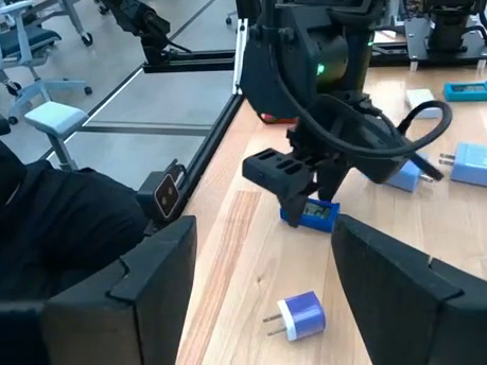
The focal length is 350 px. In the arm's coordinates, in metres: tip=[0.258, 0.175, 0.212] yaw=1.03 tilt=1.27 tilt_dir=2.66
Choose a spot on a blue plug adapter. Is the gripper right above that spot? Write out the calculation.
Blue plug adapter: at (482, 163)
Where the gripper would land: below the picture
Error right in the picture ≈ 0.233 m
Error up in the picture ≈ 0.236 m
Picture right, in the arm's axes = (cos(yaw), sin(yaw)) = (cos(1.03), sin(1.03)) = (0.515, 0.857)
Picture up, in the arm's axes = (-sin(yaw), cos(yaw)) = (-0.857, 0.515)
Move = error right × picture right + error up × picture up = 0.233 × (0.515, 0.857) + 0.236 × (-0.857, 0.515) = (-0.082, 0.321) m
Target = tip + move = (0.258, 0.175) + (-0.082, 0.321) = (0.176, 0.496) m
Distance to move = √((-0.082)² + 0.321²) = 0.331 m
Lined up (within 0.02 m)? 0.331 ≥ 0.02, so no
